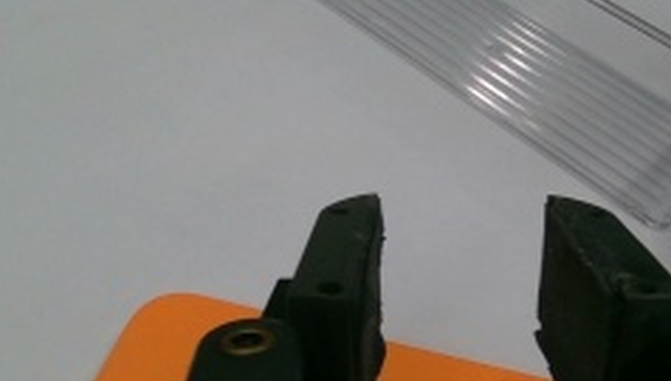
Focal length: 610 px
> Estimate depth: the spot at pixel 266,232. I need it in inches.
about 9 inches
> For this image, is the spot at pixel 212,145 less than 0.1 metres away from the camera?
no
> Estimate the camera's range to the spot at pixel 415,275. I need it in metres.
about 0.22 metres
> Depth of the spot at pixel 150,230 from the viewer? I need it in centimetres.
about 22 centimetres
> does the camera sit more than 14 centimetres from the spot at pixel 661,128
yes
